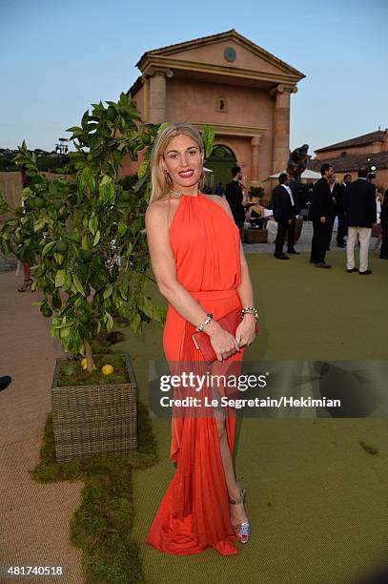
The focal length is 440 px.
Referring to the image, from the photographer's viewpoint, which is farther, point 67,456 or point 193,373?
point 67,456

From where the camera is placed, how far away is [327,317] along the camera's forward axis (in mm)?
5957

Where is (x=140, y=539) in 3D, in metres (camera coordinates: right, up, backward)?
(-0.27, -1.25, -2.19)

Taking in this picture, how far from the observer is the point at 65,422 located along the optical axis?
8.80 feet

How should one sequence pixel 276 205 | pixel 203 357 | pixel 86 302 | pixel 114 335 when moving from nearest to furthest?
pixel 203 357, pixel 86 302, pixel 114 335, pixel 276 205

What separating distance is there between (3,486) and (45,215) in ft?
5.33

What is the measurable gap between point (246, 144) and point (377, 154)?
2445 cm

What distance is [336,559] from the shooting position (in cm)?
211

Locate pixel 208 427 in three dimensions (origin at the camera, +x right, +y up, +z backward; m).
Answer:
(0.07, -0.61, -1.98)

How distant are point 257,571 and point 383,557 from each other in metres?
0.63

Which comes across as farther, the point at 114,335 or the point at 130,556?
the point at 114,335

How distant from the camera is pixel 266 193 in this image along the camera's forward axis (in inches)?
945

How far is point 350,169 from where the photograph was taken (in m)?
40.8

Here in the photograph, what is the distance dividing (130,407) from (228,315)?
1131 mm

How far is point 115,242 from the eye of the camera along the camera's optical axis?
263 cm

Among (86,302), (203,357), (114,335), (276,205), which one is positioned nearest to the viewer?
(203,357)

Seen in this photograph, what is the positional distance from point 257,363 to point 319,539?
7.45 feet

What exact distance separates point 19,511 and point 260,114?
24.6 m

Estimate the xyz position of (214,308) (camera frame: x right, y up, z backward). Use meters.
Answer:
(0.10, -0.08, -1.99)

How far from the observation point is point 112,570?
195 centimetres

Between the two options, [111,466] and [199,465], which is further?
[111,466]

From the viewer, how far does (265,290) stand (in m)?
7.44

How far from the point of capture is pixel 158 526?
2.17 meters
